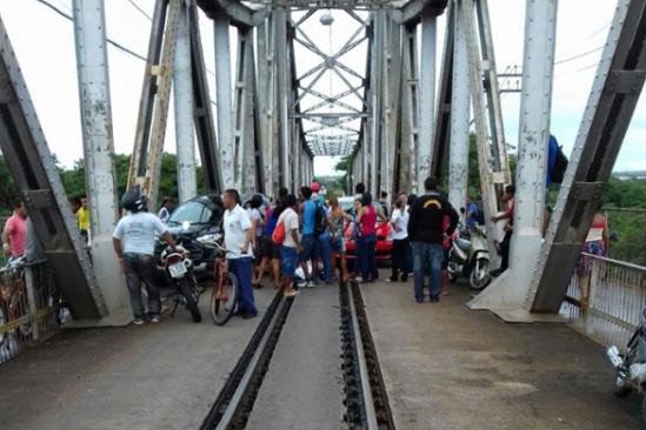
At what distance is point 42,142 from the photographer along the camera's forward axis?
7.01 m

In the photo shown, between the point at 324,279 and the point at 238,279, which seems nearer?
the point at 238,279

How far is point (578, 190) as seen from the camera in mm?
7072

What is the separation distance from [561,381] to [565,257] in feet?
7.77

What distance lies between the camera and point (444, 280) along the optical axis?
11.8 meters

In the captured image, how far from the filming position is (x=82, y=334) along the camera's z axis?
7.58 metres

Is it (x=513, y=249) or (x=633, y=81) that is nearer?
(x=633, y=81)

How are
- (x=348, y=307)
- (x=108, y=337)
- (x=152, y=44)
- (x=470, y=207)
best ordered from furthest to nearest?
(x=470, y=207) → (x=152, y=44) → (x=348, y=307) → (x=108, y=337)

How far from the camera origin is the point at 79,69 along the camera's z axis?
320 inches

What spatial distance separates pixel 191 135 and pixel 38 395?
10194mm

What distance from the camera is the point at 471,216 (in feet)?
43.1

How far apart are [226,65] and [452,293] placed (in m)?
11.7

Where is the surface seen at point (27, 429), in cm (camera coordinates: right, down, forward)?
(-223, 162, 458)

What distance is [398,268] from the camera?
11.9 metres

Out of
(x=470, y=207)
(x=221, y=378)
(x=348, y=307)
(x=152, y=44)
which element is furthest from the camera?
(x=470, y=207)

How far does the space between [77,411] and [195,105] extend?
1237cm

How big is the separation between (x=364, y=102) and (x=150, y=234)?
3326cm

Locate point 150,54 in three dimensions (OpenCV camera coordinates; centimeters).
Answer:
(-322, -299, 1125)

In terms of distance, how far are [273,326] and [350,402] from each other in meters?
3.08

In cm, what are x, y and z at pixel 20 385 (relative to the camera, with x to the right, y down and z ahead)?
(-279, 158, 560)

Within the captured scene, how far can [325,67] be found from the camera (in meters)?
39.3

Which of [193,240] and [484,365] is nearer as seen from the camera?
[484,365]

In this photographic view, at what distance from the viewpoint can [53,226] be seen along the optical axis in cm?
744
